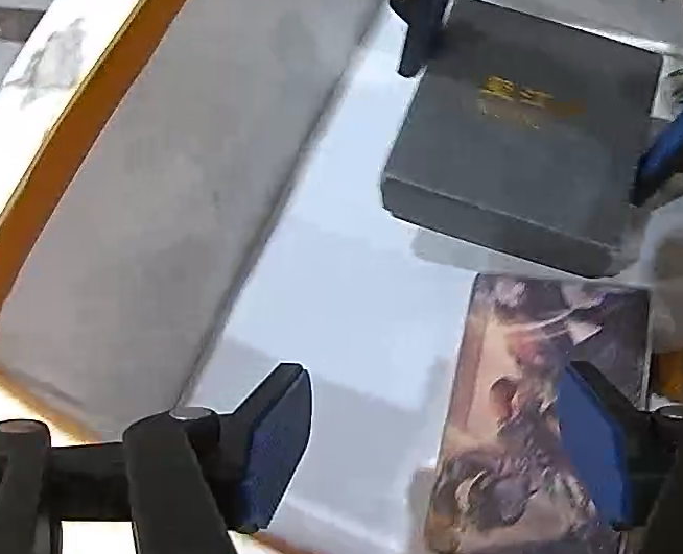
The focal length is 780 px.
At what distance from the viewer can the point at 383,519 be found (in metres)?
0.216

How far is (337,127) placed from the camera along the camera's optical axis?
0.272 m

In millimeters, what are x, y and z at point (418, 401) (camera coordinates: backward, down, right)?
(-224, 36, 22)

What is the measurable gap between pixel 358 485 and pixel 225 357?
62 mm

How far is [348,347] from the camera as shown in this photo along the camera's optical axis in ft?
0.782

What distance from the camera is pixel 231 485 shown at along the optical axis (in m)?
0.096

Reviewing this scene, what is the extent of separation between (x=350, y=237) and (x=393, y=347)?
4.1cm

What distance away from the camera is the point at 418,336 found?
23.2cm

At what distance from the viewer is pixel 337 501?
0.727 ft

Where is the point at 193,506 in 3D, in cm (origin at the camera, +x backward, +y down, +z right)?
(-8.1, 2.5, -1.6)

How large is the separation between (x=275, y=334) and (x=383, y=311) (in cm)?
3.6

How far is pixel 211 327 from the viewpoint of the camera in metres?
0.258

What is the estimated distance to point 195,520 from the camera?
0.258 feet

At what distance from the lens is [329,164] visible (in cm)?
26.7

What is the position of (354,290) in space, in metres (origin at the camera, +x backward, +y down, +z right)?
(-0.245, 0.004, 0.004)
